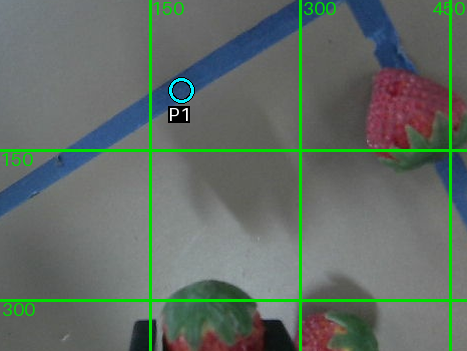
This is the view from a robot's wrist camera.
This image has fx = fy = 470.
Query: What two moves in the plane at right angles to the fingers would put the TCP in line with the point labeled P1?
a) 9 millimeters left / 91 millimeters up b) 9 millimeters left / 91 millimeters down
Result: a) 9 millimeters left / 91 millimeters up
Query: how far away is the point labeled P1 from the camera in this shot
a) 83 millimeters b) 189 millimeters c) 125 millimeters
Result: b) 189 millimeters
